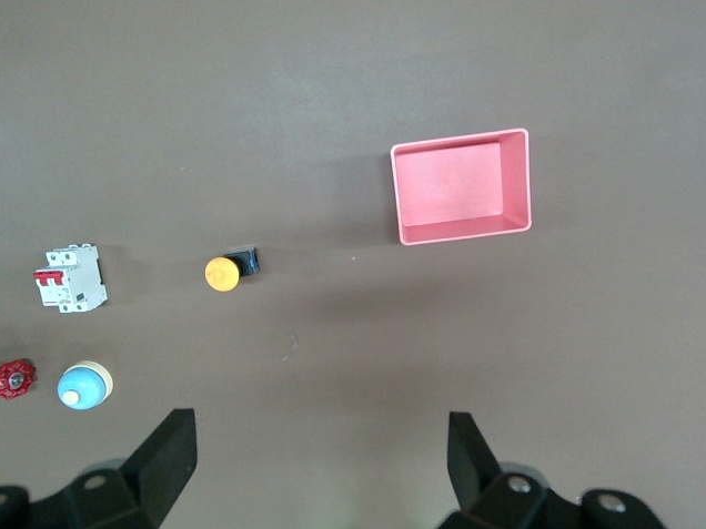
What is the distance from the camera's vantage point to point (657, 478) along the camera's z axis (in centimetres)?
62.2

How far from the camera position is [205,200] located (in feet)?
1.768

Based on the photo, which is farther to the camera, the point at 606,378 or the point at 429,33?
the point at 606,378

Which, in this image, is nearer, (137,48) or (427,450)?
(137,48)

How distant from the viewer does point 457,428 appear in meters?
0.137

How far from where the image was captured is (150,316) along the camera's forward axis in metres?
0.576

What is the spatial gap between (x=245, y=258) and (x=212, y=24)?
0.894ft

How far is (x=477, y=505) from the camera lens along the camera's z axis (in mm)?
94

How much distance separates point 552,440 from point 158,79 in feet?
2.324

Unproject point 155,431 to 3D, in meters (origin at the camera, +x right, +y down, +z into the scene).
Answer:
(-0.059, 0.051, 0.129)

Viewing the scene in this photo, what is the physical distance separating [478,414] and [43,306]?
616 millimetres

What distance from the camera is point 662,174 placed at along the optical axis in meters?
0.520

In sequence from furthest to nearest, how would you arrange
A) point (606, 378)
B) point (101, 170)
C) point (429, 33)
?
point (606, 378) → point (101, 170) → point (429, 33)

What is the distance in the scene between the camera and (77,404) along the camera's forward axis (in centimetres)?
56.5

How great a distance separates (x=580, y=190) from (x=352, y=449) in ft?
1.532

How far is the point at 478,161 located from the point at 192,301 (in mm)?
408

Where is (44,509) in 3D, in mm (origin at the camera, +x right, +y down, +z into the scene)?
(-72, 57, 100)

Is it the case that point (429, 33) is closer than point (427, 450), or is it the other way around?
point (429, 33)

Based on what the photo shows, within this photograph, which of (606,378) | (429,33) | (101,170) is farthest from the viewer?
(606,378)

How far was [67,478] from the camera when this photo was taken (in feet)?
2.104

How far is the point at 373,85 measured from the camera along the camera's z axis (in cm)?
50.4

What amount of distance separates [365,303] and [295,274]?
0.325ft

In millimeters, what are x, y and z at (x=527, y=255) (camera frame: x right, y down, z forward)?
(224, -11, 548)
